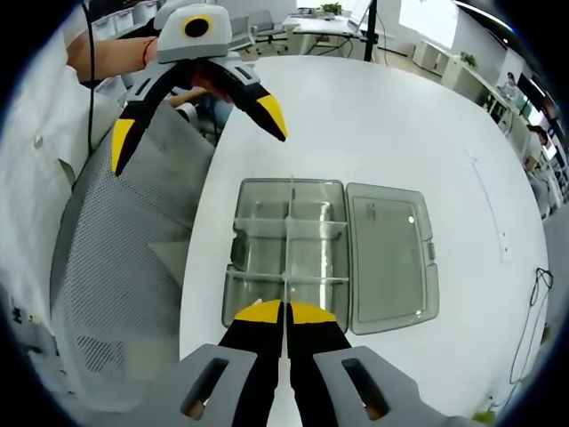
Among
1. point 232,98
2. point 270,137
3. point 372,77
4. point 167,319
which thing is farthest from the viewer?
point 372,77

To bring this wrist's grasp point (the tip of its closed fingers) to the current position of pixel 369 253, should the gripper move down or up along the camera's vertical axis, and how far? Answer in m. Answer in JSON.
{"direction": "up", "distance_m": 0.023}

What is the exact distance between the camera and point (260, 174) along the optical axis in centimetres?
27.0

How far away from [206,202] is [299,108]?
259mm

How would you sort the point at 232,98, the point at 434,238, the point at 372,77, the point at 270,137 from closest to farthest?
the point at 232,98 < the point at 434,238 < the point at 270,137 < the point at 372,77

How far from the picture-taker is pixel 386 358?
15.4 centimetres

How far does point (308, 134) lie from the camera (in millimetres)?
300

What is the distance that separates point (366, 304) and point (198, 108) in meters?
1.062

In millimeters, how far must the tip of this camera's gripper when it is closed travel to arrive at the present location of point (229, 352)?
77

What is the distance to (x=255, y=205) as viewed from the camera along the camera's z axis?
0.245 meters

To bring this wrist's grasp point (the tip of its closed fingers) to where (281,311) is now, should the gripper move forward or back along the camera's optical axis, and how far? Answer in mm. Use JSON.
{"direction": "back", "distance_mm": 30}

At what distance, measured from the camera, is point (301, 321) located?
8.4 cm

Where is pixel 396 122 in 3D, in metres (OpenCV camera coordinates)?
(0.239, -0.204, 0.312)

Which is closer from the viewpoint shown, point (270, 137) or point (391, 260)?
point (391, 260)

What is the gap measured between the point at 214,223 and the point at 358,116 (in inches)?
13.01

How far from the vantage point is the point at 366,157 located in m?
0.272

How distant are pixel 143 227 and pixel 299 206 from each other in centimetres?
21.4

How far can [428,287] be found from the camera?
163mm

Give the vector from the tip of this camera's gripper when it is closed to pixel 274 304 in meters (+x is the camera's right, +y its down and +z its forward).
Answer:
(-0.010, -0.011, -0.023)

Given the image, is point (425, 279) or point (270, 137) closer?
point (425, 279)

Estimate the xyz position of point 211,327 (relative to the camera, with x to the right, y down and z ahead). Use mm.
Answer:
(-89, 132, 186)

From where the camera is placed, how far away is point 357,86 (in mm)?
377

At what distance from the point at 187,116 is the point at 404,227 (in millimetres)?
948

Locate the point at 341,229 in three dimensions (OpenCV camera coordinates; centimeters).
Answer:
(5.8, 1.3, 18.7)

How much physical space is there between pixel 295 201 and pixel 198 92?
0.872 m

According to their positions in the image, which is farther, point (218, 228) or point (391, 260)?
point (218, 228)

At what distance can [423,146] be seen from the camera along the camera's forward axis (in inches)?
11.10
